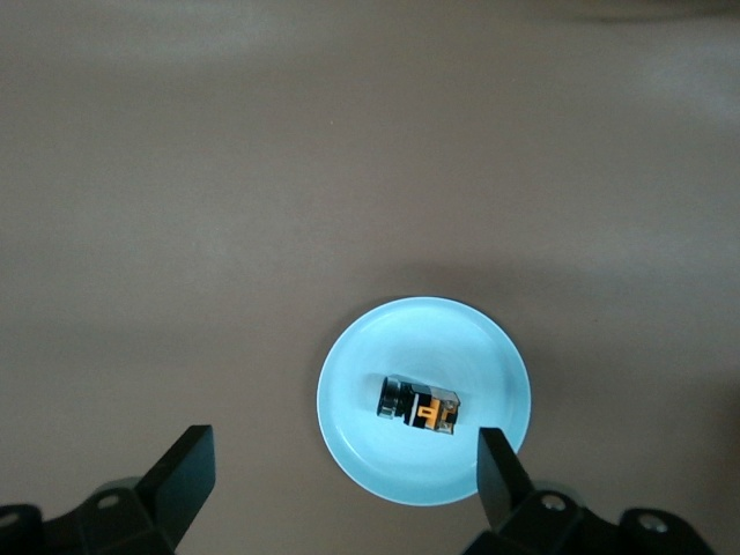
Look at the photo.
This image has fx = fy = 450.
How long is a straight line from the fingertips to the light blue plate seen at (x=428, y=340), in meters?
0.243 meters
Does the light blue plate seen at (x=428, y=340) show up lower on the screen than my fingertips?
no
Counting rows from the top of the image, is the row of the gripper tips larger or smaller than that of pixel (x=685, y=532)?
smaller
